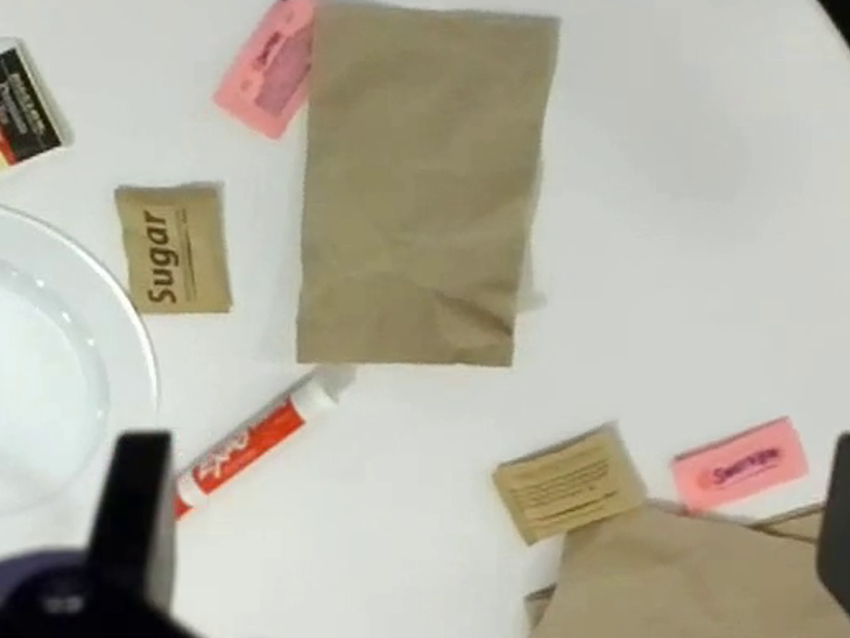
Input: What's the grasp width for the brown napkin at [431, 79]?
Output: 10.8 centimetres
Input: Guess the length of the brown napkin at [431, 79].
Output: 16.5 centimetres
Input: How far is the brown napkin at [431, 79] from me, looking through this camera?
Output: 54.5 centimetres
